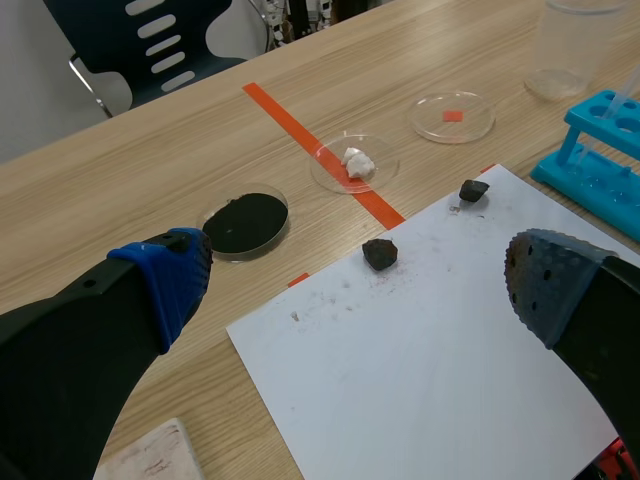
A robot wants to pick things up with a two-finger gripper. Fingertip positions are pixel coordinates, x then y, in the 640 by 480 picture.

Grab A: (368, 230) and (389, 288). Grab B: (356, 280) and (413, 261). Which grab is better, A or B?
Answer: A

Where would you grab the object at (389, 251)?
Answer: [[369, 233], [390, 284]]

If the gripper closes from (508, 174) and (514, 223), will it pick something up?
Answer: No

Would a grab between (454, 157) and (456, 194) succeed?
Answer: No

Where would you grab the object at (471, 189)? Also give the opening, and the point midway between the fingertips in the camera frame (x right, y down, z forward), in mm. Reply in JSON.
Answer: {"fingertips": [[446, 196], [499, 195]], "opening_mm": 47, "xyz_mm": [137, -48, 360]}

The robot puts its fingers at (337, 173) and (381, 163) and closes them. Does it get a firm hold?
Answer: Yes

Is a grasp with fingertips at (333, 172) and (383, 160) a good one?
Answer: Yes

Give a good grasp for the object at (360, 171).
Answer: [[335, 170], [380, 160]]

